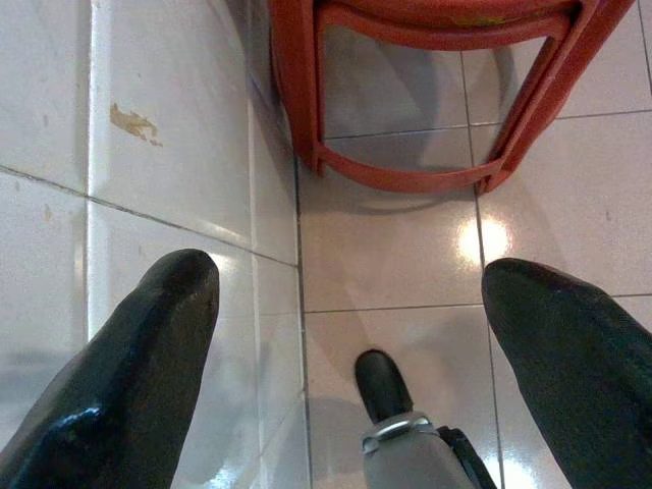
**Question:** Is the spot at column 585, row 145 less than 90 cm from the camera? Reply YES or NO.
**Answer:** YES

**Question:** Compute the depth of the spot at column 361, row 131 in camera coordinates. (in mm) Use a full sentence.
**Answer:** In camera coordinates, the spot at column 361, row 131 has a depth of 719 mm.

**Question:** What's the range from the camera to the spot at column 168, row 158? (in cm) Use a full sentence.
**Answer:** The distance from the camera to the spot at column 168, row 158 is 28.2 cm.

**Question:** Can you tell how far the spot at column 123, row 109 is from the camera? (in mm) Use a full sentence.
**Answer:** The range from the camera to the spot at column 123, row 109 is 231 mm.

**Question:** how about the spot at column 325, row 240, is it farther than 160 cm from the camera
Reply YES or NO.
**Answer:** NO

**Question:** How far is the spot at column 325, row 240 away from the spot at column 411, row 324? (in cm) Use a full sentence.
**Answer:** The 3D distance between the spot at column 325, row 240 and the spot at column 411, row 324 comes to 19.4 cm.

